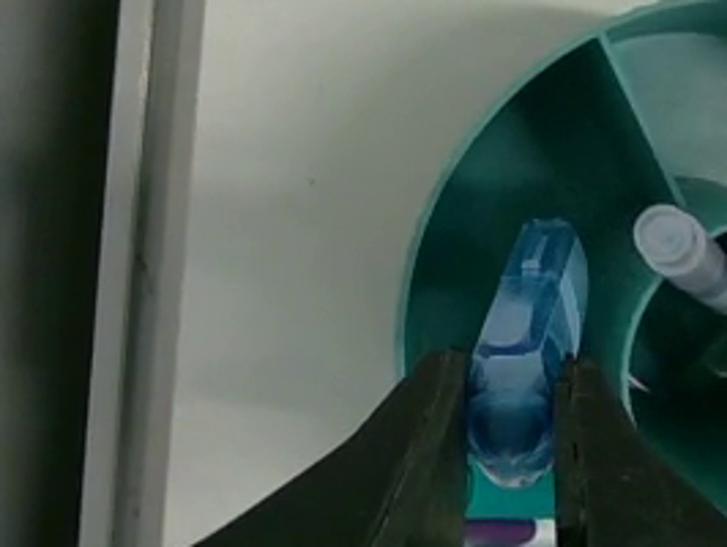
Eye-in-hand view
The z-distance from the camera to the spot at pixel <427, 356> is 14.3 cm.
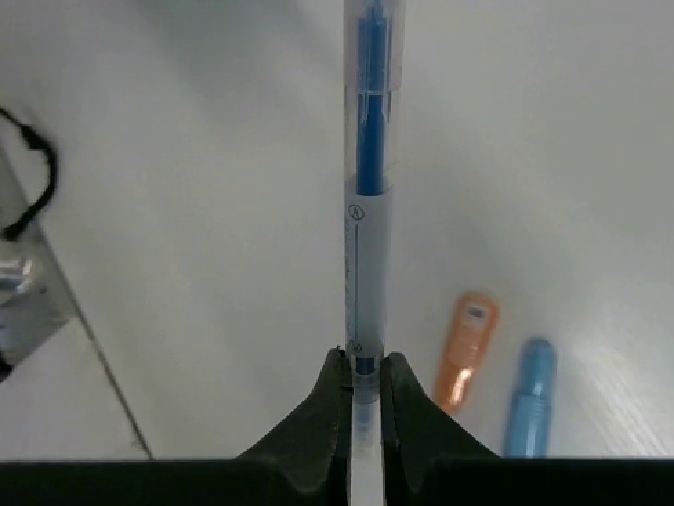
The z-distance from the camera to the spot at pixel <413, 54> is 41.2 cm.
